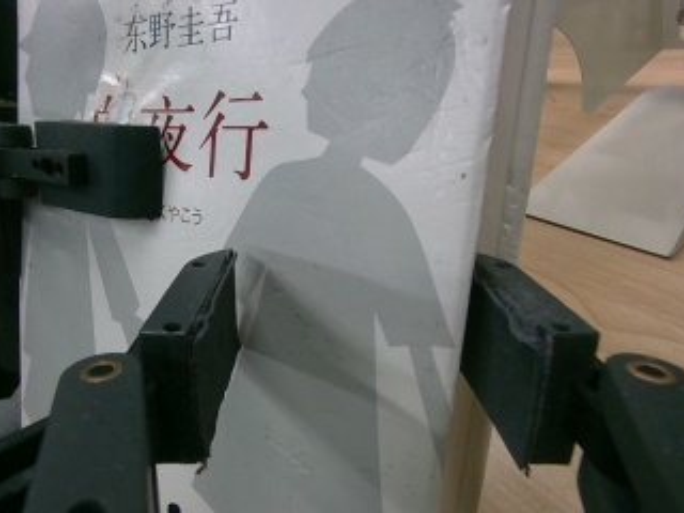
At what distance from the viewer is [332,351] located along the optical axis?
0.094m

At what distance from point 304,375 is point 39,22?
16.3 centimetres

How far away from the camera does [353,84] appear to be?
0.297ft

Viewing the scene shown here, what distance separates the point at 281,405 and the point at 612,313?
163 mm

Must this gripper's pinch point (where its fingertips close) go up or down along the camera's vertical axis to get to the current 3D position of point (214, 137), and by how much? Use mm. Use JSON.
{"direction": "up", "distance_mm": 35}

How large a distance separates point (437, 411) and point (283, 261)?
0.138 ft

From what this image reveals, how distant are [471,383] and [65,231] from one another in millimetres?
145

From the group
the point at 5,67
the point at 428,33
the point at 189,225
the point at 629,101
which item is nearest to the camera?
the point at 428,33

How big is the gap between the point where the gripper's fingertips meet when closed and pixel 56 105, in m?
0.127

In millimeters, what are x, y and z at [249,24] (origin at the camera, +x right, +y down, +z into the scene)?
(-21, -51, 101)

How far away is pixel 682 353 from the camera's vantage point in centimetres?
18.0

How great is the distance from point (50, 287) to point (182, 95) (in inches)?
3.92

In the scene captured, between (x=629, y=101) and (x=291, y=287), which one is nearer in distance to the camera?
(x=291, y=287)

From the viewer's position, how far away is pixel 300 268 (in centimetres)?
9.7

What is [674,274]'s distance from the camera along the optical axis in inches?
8.08

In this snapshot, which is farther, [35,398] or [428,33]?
[35,398]

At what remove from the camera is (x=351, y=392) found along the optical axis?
3.62 inches

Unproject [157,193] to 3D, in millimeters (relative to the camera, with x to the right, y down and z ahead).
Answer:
(-50, -17, 122)

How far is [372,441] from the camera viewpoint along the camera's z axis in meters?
0.090

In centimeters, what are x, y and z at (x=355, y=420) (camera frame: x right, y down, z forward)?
(0.3, 3.2, 9.2)

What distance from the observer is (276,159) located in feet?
0.324

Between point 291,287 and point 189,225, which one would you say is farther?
point 189,225

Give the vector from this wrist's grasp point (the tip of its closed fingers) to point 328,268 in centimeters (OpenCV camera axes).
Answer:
(-0.3, -0.4, -1.9)

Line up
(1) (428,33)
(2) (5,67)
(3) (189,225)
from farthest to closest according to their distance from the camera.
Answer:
1. (2) (5,67)
2. (3) (189,225)
3. (1) (428,33)

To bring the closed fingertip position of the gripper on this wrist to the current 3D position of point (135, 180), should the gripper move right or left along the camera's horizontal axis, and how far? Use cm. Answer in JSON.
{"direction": "left", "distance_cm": 5.3}

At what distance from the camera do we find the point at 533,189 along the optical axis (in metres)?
0.277

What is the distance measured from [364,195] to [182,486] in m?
0.096
